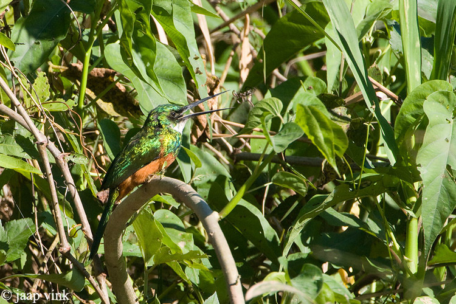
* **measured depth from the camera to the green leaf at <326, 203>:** 707 millimeters
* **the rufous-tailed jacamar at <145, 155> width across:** 50 millimeters
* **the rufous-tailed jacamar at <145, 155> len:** 242 millimeters
